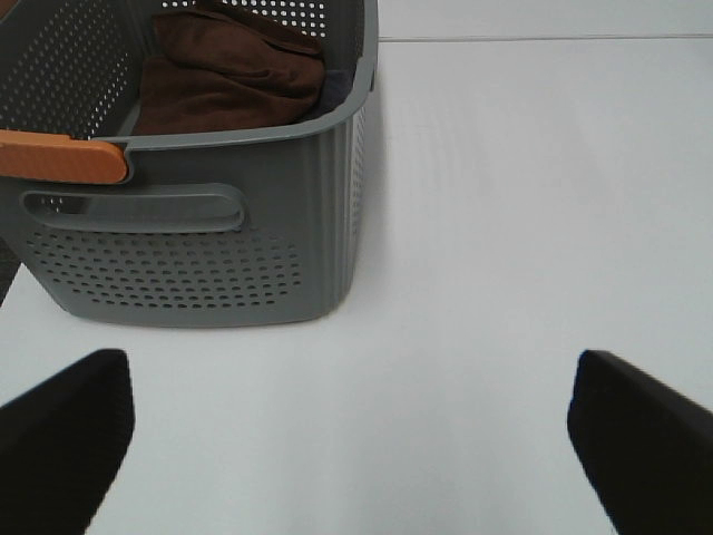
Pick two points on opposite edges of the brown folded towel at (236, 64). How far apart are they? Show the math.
Physical size ≈ 17.1 cm
Opposite edges: (142, 69), (324, 61)
Size in the image = √((324 - 142)² + (69 - 61)²) = 182 px
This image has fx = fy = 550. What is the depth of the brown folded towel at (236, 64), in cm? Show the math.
Depth = focal length · physical size / size in the image = 550 · 17.1 / 182 = 51.7 cm
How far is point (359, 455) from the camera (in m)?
0.33
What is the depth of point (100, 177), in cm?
25.5
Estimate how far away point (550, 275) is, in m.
0.41
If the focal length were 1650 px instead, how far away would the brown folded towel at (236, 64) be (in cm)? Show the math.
Depth = focal length · physical size / size in the image = 1650 · 17.1 / 182 = 155.0 cm
